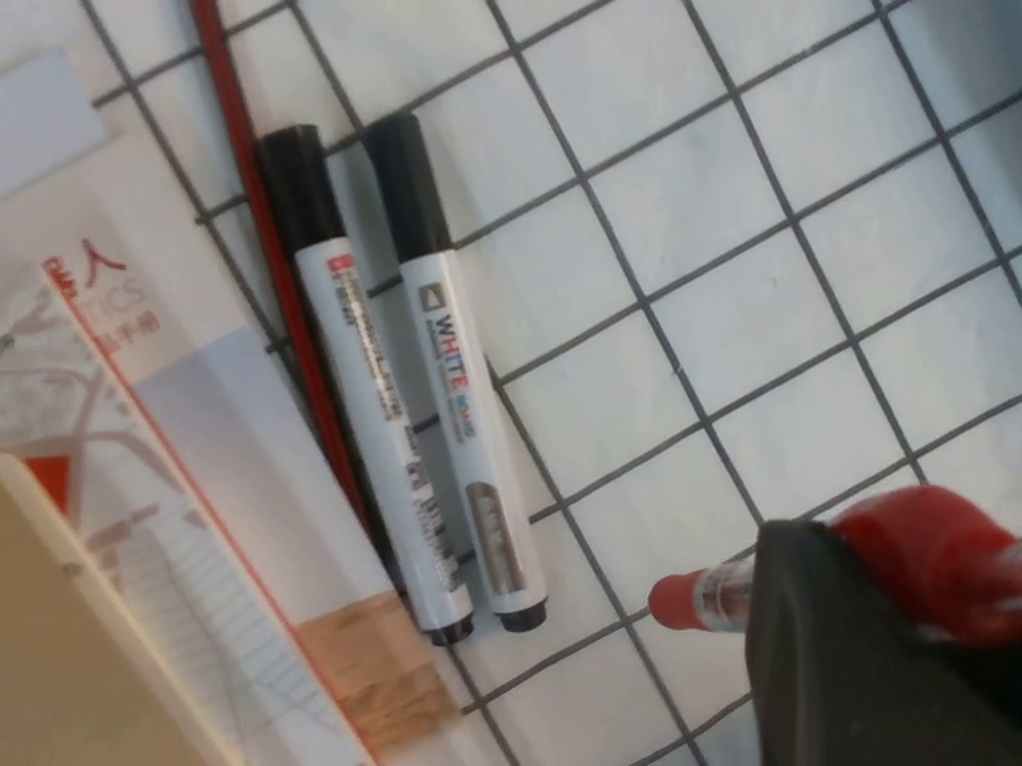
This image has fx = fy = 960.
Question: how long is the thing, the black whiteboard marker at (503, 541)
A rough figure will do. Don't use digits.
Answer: fourteen centimetres

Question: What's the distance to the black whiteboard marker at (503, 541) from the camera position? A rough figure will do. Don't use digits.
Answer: twenty-six centimetres

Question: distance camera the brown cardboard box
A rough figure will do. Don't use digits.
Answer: twenty-three centimetres

